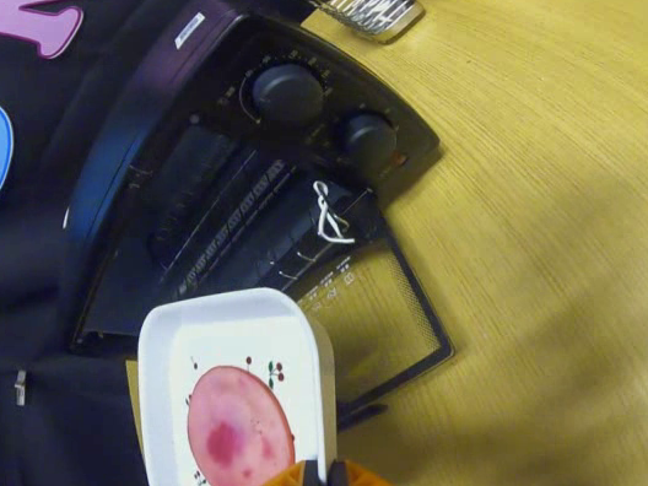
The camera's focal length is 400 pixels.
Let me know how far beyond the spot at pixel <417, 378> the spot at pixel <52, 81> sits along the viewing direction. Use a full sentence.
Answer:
The difference in camera distance, the spot at pixel <52, 81> minus the spot at pixel <417, 378>, is 30 cm.
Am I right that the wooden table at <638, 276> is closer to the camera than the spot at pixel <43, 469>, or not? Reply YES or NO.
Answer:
YES
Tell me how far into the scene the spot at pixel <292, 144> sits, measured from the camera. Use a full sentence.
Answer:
Looking through the camera, the spot at pixel <292, 144> is about 23 cm away.
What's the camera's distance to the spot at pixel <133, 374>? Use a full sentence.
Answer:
Looking through the camera, the spot at pixel <133, 374> is about 61 cm away.
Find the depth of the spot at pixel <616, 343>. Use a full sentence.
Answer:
The depth at the spot at pixel <616, 343> is 18 cm.
